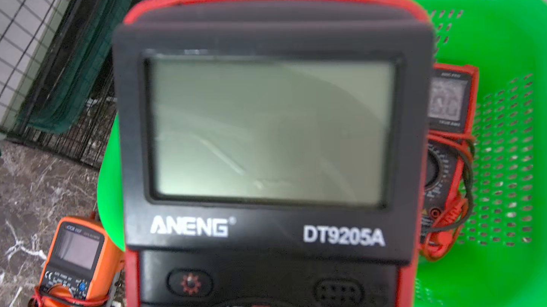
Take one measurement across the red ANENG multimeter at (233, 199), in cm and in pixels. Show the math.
Actual span ≈ 6.8 cm
Endpoints: (124, 199), (421, 199)
Span in pixels = 421 - 124 = 297 px
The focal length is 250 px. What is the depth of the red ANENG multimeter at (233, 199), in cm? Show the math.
Depth = focal length * actual span / span in pixels = 250 * 6.8 / 297 = 5.7 cm
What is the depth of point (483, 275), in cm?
20.1
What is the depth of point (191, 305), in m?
0.061
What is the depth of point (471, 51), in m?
0.241
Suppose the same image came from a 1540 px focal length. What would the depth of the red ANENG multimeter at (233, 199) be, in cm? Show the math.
Depth = focal length * actual span / span in pixels = 1540 * 6.8 / 297 = 35.3 cm
